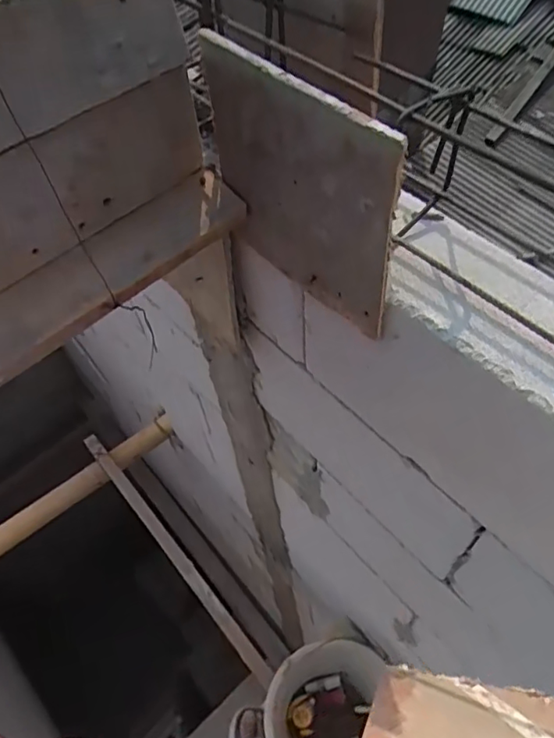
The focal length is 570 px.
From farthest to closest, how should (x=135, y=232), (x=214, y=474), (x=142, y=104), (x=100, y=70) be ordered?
(x=214, y=474), (x=135, y=232), (x=142, y=104), (x=100, y=70)

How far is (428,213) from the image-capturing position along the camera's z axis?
1.525 feet

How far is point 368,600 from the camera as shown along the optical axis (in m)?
1.413

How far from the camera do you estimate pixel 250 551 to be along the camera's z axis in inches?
86.50

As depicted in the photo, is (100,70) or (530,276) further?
(530,276)

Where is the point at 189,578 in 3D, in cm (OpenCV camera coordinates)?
(-21.1, 50.3, 137.4)

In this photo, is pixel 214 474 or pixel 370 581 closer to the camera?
pixel 370 581

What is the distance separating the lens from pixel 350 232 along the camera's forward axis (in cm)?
40.4

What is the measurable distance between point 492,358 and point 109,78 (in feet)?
1.033

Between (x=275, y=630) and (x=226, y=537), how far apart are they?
1.591ft

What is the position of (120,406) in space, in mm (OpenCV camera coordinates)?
(-593, 141, 2170)

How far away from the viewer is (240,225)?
0.497m

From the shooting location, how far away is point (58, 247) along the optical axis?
44.1 cm

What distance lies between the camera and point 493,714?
36.4cm

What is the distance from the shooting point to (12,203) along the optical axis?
0.390 m

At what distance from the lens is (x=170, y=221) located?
47.4cm

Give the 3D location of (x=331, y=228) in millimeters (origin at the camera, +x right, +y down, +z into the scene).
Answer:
(40, -104, 425)

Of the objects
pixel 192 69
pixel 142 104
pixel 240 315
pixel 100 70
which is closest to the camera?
pixel 100 70

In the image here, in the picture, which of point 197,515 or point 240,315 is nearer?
point 240,315

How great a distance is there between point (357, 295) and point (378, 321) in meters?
0.026

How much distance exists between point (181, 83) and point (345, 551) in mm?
1156

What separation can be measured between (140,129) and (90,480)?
1269 mm

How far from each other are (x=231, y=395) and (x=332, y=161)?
572 mm
